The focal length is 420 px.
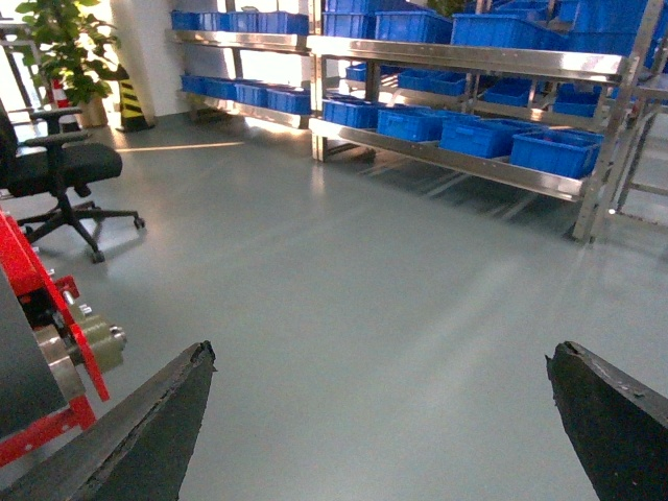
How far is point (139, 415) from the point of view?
0.073 metres

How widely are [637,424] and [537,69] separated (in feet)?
7.468

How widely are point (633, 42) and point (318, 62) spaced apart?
1.870 meters

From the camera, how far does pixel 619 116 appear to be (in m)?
1.919

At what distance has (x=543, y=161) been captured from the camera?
2154 millimetres

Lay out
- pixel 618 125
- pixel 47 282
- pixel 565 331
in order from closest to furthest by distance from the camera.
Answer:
pixel 47 282
pixel 565 331
pixel 618 125

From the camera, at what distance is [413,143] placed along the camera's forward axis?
2586 millimetres

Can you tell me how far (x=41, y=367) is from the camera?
423 mm

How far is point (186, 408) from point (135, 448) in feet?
0.057

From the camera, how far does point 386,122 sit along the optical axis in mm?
2678

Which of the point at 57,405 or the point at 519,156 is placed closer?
the point at 57,405

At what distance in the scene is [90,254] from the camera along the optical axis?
214.2 centimetres

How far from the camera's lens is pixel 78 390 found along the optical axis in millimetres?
445

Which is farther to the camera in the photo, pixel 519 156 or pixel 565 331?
pixel 519 156

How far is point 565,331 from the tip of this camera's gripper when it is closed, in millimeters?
1783

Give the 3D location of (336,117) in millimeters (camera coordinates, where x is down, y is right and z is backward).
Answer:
(-1009, -30, -2953)

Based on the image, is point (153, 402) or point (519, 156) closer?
point (153, 402)

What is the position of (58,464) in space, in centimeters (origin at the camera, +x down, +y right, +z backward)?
(3.1, -4.3, -6.3)

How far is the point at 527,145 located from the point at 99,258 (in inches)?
88.60

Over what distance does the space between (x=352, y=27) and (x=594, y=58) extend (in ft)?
4.642

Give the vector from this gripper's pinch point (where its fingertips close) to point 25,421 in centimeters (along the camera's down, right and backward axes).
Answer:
(13.7, -32.1, -31.4)

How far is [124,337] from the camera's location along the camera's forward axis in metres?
0.497

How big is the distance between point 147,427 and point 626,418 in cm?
8.7

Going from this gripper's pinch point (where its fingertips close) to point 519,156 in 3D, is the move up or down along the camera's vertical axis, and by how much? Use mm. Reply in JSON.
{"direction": "up", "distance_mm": 579}

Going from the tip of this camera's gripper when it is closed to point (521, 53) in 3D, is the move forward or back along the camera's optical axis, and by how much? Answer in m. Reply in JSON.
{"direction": "forward", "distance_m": 1.884}

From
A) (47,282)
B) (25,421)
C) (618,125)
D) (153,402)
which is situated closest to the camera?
(153,402)

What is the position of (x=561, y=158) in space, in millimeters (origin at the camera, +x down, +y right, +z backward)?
(-514, 1105, -2093)
